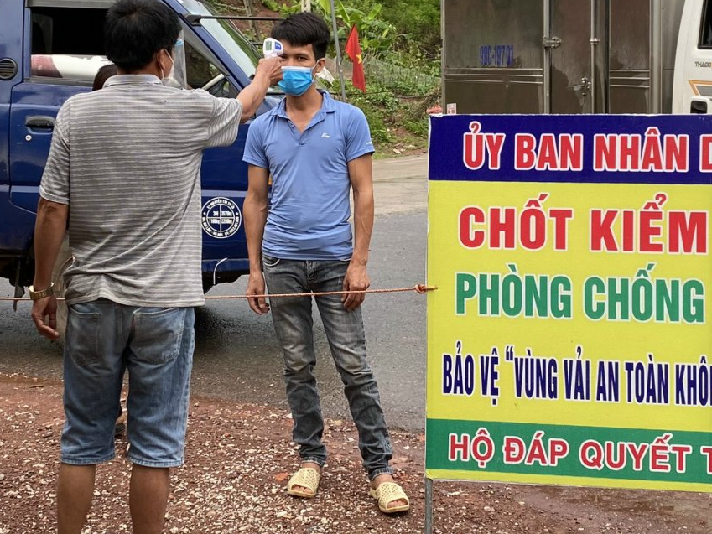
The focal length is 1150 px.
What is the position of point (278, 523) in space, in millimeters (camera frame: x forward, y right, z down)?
(4321, -285, 940)

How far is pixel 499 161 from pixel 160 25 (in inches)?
43.7

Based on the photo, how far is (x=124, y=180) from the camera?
3.46m

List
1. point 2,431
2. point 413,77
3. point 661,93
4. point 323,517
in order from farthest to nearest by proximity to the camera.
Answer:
point 413,77 > point 661,93 > point 2,431 > point 323,517

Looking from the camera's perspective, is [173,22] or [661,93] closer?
[173,22]

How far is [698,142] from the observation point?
3400 millimetres

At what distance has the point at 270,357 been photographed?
7.08 meters

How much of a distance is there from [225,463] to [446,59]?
740 centimetres

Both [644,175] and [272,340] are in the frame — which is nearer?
[644,175]

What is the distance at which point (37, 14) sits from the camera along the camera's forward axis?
6.58 metres

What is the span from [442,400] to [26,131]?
384cm

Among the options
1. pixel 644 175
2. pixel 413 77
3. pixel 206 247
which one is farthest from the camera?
pixel 413 77

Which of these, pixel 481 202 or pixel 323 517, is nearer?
pixel 481 202

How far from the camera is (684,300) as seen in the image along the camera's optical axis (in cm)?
346

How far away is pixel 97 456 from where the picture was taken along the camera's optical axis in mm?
3608

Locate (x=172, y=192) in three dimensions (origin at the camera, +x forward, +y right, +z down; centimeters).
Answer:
(352, -56, -23)

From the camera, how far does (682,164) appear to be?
3.41 metres

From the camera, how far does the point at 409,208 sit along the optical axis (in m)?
14.4

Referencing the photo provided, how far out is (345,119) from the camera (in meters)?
4.49

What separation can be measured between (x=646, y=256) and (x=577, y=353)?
0.36 meters

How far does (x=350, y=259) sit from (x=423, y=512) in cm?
98

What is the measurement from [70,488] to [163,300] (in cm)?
67

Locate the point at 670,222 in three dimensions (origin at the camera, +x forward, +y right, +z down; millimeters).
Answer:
(3441, 938, -136)
